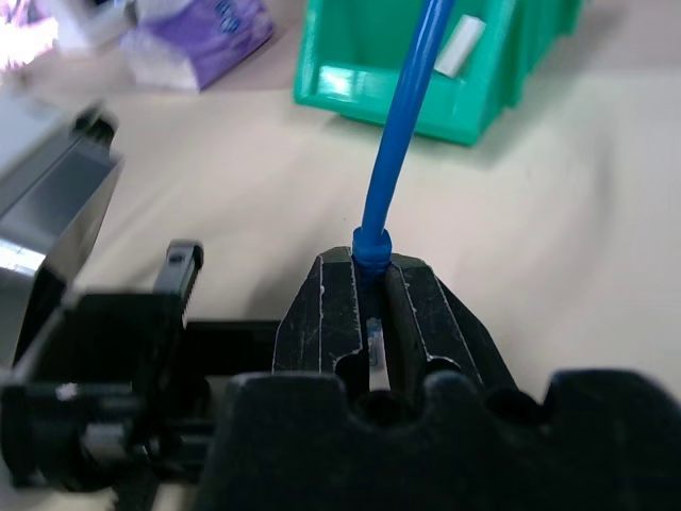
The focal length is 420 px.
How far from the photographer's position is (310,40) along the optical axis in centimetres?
23.5

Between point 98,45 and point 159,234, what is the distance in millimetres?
413

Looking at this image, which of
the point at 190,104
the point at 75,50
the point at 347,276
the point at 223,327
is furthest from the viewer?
the point at 75,50

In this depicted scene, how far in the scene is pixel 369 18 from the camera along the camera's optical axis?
0.824ft

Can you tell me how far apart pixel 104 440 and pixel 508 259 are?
15.3 cm

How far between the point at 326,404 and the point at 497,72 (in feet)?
0.647

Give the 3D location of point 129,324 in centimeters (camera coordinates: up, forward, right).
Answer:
(-2.1, 12.7, -6.2)

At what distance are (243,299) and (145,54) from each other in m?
0.283

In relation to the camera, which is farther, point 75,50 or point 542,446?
point 75,50

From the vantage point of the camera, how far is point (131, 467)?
0.111 metres

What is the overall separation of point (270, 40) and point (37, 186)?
36.7 centimetres

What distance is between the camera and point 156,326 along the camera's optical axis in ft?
0.421

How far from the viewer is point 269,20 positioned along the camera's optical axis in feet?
1.321

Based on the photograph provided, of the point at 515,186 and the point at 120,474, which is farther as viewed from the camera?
the point at 515,186

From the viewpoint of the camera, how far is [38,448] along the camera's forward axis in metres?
0.102

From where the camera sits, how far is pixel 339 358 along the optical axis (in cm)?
6.4

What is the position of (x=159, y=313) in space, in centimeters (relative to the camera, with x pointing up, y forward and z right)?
(-1.8, 13.3, -5.5)

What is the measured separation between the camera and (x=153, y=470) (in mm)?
114

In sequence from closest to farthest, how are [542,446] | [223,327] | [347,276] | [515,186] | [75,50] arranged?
1. [542,446]
2. [347,276]
3. [223,327]
4. [515,186]
5. [75,50]

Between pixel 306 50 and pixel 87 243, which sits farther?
pixel 306 50

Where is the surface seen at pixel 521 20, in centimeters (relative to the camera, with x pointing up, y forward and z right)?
(11.0, 19.7, 8.8)

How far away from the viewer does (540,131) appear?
0.746 ft

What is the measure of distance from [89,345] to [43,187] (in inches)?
1.89
